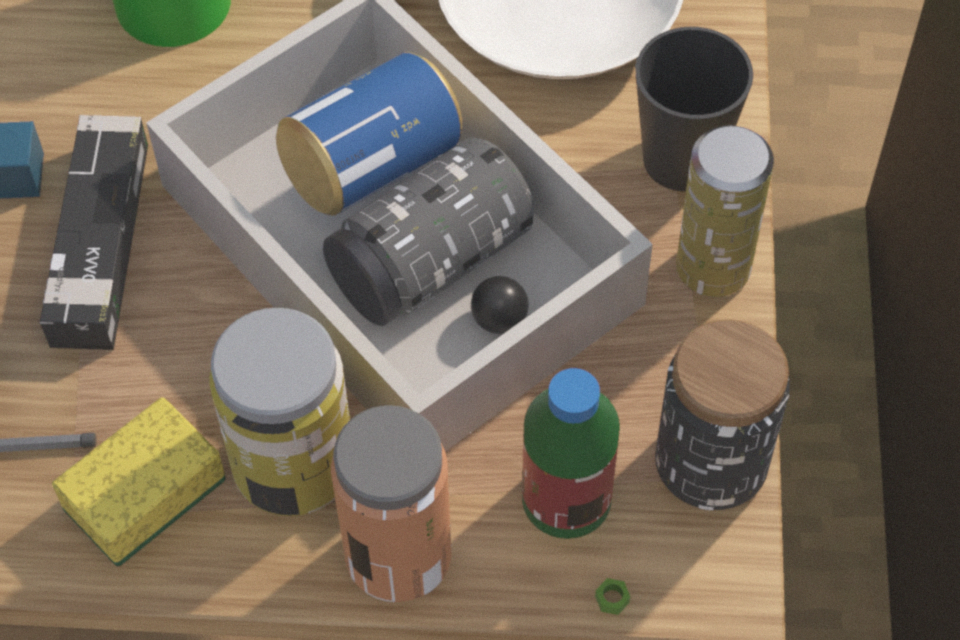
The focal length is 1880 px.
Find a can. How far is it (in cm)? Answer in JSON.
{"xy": [369, 133], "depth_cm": 124.7}
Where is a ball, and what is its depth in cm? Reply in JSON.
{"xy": [499, 304], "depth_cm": 126.3}
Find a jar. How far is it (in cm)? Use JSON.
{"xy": [429, 231], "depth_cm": 125.1}
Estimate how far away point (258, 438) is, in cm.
113.1
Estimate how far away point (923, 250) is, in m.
2.002
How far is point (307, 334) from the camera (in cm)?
113.7
